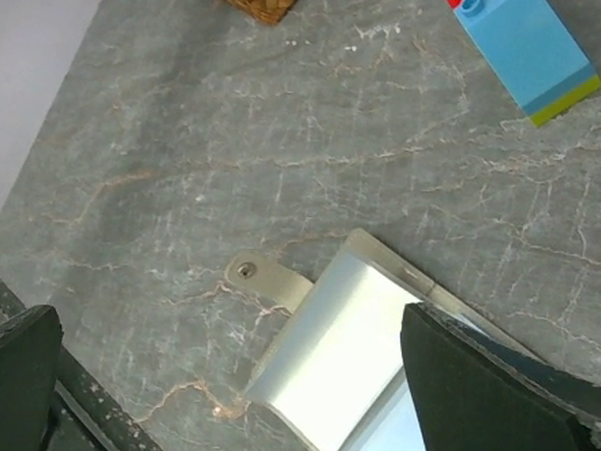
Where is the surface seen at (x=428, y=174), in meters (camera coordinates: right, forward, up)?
(0.066, 0.319, 0.026)

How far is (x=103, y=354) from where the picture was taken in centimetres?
44.4

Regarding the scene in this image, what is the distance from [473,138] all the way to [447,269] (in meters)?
0.070

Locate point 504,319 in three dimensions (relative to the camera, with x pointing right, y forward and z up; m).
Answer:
(0.088, 0.266, -0.041)

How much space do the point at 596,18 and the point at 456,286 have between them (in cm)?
14.0

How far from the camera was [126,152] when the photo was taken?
21.08 inches

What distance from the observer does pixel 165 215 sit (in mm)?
458

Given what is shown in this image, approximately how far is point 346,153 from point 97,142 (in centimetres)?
32.3

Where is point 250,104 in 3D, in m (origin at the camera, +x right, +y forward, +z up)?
(-0.038, 0.441, 0.090)

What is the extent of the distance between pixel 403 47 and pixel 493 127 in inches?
3.55

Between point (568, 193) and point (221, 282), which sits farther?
point (221, 282)

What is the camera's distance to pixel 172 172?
47.4 cm

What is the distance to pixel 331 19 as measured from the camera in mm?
417

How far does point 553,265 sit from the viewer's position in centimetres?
26.2

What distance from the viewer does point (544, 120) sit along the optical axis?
28.8 cm

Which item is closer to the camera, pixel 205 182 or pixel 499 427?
pixel 499 427

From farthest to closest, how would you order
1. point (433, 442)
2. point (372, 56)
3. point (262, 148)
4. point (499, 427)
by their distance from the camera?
1. point (262, 148)
2. point (372, 56)
3. point (433, 442)
4. point (499, 427)

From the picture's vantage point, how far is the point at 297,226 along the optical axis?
0.365 metres

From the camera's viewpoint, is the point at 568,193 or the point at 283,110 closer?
the point at 568,193

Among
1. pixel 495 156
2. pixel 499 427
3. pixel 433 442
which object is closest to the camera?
pixel 499 427

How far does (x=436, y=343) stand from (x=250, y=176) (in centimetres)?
29.5

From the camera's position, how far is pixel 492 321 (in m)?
0.268

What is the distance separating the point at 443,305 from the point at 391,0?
0.677 ft
